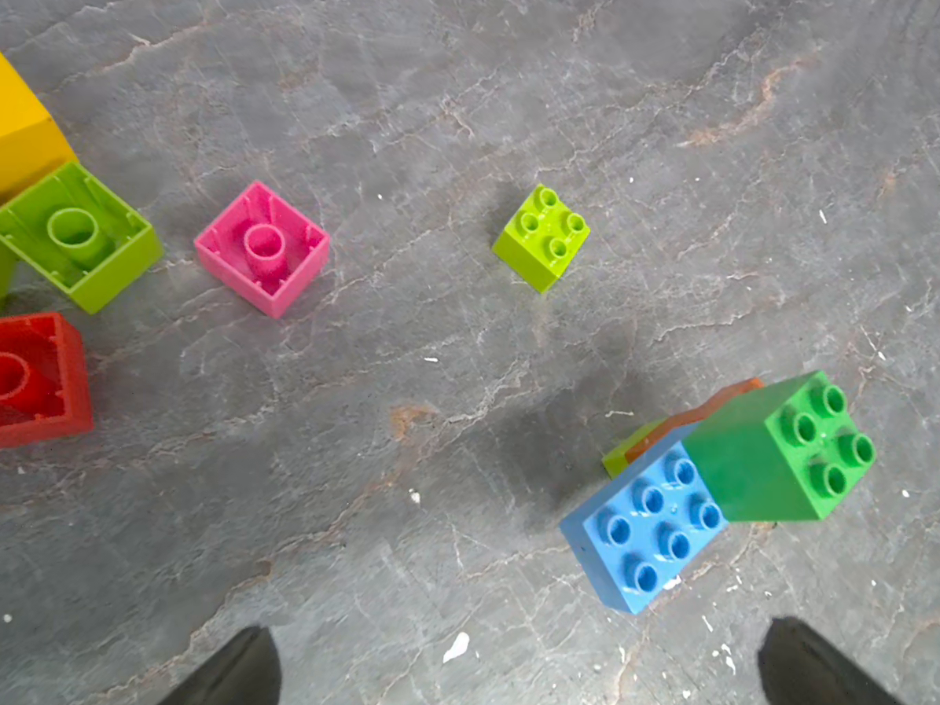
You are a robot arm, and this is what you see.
- Tell me which is closer to the gripper: the pink brick near x=266, y=250 or the blue brick near x=638, y=531. Use a full sentence.
- Out of the pink brick near x=266, y=250 and the blue brick near x=638, y=531, the TCP is closer to the blue brick.
- Can you confirm the green square lego brick near x=72, y=230 lies to the right of the end effector?
- Nope
- What up/down adjustment of the end effector, in its own frame, centers it on the green square lego brick near x=72, y=230? Use a full sentence.
- For the arm to point straight at the green square lego brick near x=72, y=230, its up/down shift in the gripper's own frame is 1.8 in up.
- Suppose you drive the end effector forward by 8 in. Would you still come up short of the green square lego brick near x=72, y=230?
- Nope
